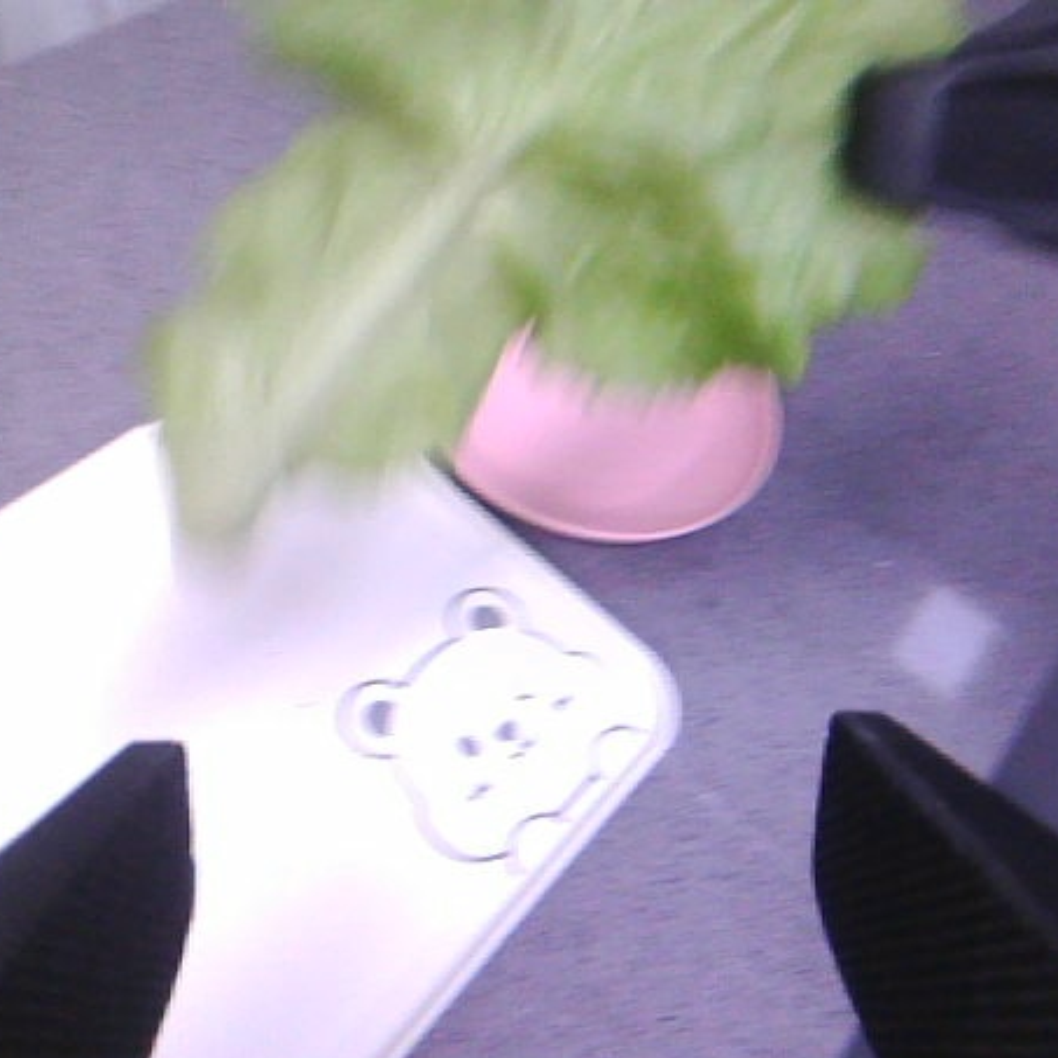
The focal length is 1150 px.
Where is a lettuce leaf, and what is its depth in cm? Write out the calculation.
Position in the image: (606, 173)
Edges: (204, 269), (916, 269)
Span in pixels = 916 − 204 = 712 px
Real span ≈ 13.7 cm
Depth = focal length × real span / span in pixels = 1150 × 13.7 / 712 = 22.1 cm
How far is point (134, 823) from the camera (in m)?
0.102
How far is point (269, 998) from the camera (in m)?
0.415
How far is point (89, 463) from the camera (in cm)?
51.8
